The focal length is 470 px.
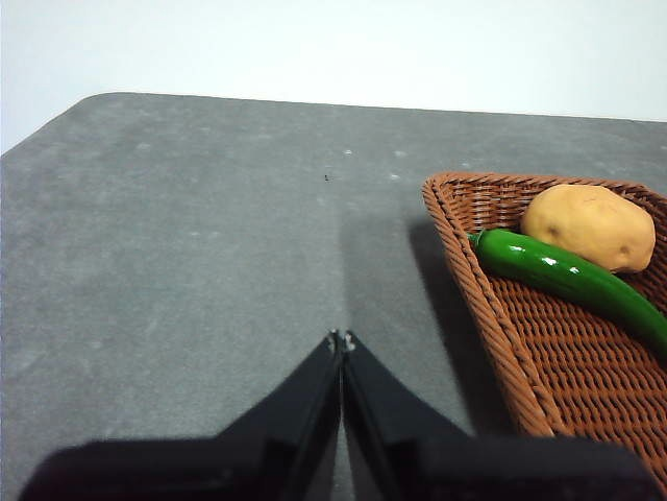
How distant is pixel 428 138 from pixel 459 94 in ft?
0.502

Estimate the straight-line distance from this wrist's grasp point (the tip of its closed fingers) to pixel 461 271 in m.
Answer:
0.152

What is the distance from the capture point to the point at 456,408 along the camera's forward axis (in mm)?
261

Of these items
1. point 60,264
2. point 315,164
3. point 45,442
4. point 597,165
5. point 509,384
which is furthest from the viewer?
point 597,165

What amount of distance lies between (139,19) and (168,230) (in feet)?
1.349

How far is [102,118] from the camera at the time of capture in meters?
0.605

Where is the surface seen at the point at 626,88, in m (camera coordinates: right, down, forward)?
(0.451, -0.257, 0.750)

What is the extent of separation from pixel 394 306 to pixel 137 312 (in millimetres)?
171

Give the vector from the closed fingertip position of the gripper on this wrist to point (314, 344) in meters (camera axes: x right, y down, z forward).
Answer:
(-0.017, 0.031, 0.161)

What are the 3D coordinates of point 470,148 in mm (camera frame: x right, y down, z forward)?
(168, -133, 616)

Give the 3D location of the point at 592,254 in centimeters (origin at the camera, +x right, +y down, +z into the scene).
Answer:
(17.3, 0.2, 32.9)

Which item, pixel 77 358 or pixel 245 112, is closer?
pixel 77 358

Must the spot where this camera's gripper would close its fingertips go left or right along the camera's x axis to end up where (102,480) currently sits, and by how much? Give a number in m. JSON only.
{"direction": "left", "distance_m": 0.026}

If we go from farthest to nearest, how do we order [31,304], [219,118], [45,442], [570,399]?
[219,118], [31,304], [570,399], [45,442]

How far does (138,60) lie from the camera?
2.212 feet

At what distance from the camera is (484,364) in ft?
0.951

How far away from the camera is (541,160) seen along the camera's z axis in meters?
0.597

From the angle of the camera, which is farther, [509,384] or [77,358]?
[77,358]

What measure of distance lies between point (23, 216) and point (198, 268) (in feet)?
0.549

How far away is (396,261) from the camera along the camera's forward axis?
38.0 cm

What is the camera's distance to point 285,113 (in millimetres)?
680

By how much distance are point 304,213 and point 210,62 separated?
1.235ft

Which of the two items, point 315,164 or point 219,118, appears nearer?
point 315,164

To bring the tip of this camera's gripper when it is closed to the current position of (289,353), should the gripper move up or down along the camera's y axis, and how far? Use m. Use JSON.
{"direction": "down", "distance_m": 0.035}

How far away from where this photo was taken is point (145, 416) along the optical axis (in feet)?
0.795

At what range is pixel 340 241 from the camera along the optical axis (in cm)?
39.9

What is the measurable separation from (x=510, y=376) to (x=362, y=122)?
1.721 feet
